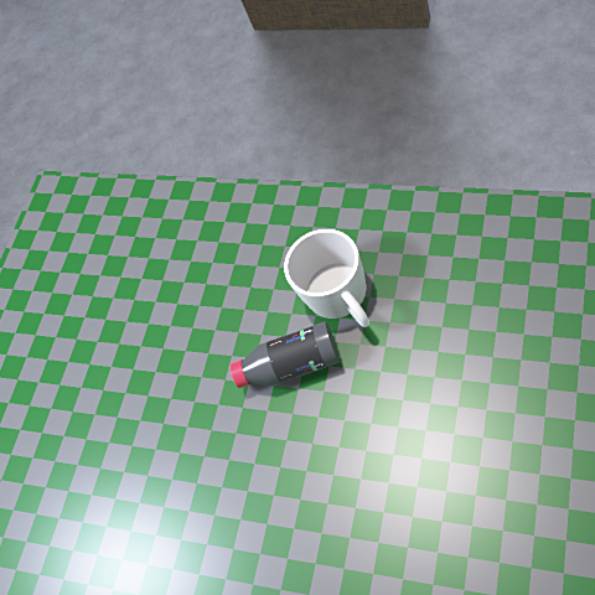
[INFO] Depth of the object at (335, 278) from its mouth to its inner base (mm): 65 mm
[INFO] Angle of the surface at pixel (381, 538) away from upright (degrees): 90°
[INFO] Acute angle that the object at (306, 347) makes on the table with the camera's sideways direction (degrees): 13°
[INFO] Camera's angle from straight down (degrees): 32°
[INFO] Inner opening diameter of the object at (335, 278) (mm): 78 mm
